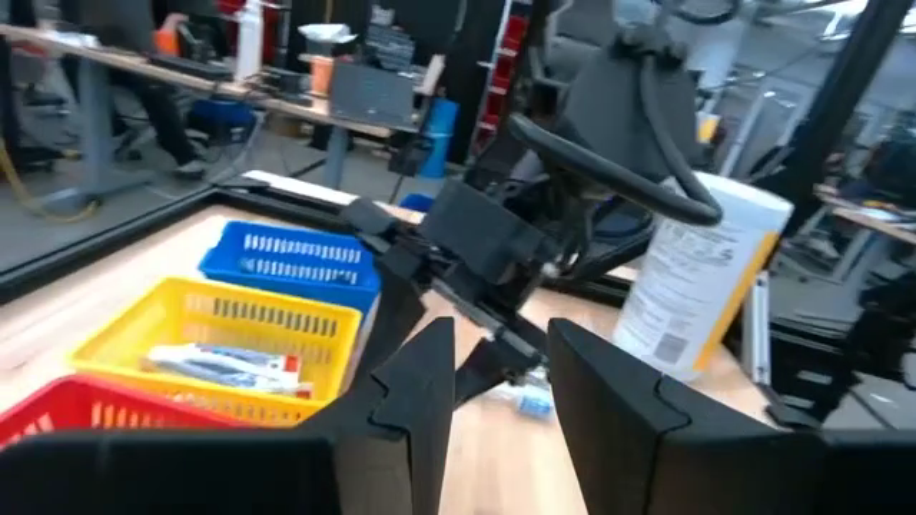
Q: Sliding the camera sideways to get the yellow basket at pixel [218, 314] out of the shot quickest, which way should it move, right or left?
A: Right.
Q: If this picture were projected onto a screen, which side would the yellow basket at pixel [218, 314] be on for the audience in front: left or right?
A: Left.
